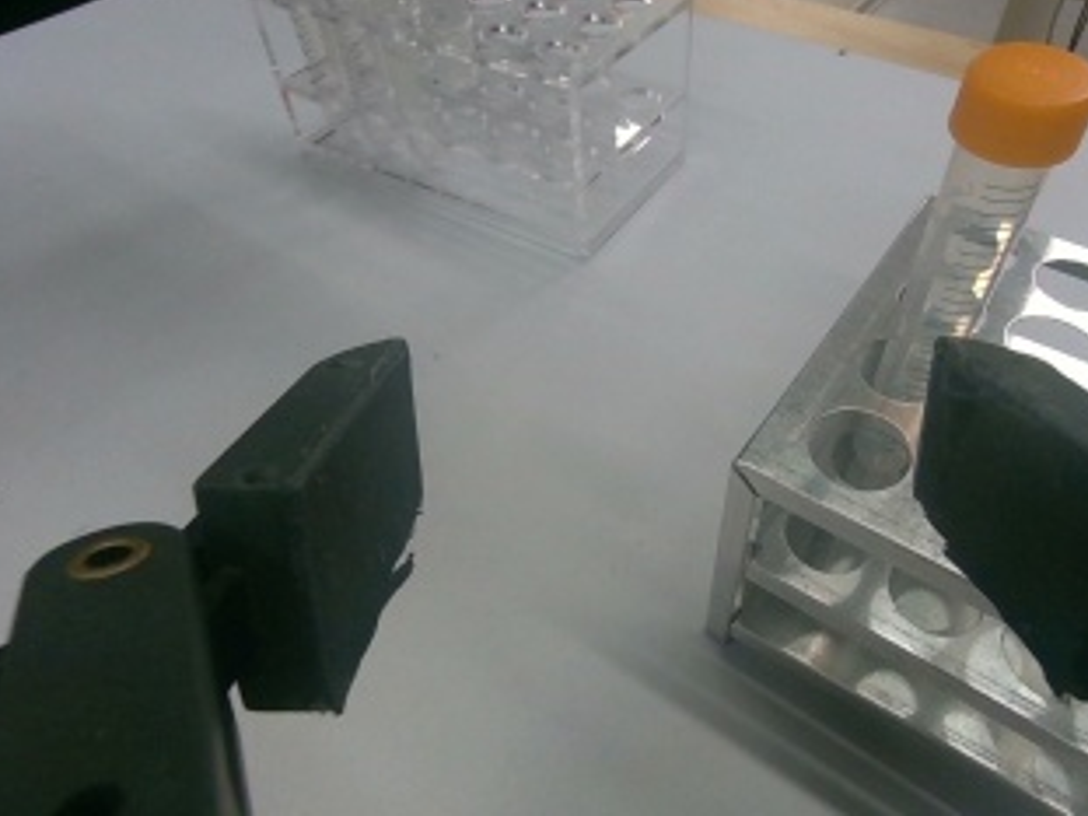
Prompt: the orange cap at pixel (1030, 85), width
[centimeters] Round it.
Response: 2 cm

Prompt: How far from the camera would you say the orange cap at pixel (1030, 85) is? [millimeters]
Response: 119 mm

